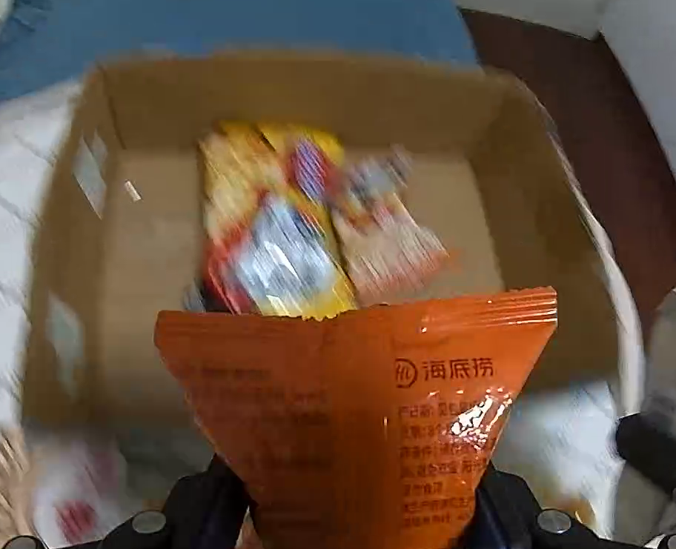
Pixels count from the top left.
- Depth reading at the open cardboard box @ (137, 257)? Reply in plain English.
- The open cardboard box @ (137, 257) sits about 0.321 m away.
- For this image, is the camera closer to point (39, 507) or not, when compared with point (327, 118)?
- Yep.
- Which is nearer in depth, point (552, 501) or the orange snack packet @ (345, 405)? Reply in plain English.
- Pretty sure it's the orange snack packet @ (345, 405).
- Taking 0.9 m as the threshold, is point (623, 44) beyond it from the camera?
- Yep.
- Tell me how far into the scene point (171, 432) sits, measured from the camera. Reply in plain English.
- It's roughly 0.274 m from the lens.
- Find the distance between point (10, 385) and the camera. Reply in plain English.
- I'd estimate 0.256 m.
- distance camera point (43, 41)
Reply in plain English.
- I'd estimate 0.843 m.
